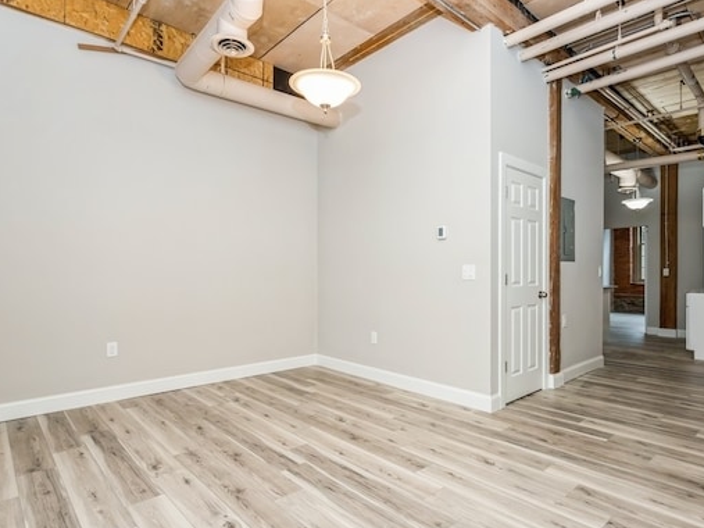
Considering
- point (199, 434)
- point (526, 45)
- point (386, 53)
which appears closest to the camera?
point (199, 434)

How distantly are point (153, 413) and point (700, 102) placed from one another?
265 inches

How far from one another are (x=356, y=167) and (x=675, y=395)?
4.03 metres

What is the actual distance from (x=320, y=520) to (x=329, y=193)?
3.87 metres

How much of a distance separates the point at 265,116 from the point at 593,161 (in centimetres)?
395

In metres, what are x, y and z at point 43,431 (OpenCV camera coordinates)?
(-2.27, 1.24, 3.29)

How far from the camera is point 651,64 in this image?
368 cm

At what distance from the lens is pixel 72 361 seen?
3853 millimetres

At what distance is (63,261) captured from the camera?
3831 millimetres

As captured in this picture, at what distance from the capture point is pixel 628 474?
233 centimetres

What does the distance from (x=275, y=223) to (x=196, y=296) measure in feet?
4.07

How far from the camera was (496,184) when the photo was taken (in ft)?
11.7

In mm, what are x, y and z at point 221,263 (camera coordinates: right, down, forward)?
(-1394, -3, 4689)

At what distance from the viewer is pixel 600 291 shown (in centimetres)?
496

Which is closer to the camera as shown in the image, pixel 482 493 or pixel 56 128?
pixel 482 493

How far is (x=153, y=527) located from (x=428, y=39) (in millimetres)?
4287

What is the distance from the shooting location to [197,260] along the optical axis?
14.9 feet

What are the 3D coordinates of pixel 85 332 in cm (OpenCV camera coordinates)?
(-234, 61, 392)

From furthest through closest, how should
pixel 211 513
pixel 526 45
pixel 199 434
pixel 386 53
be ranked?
pixel 386 53
pixel 526 45
pixel 199 434
pixel 211 513

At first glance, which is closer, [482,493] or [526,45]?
[482,493]

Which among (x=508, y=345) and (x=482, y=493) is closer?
(x=482, y=493)

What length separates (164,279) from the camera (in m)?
4.33

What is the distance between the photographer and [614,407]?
3489 mm
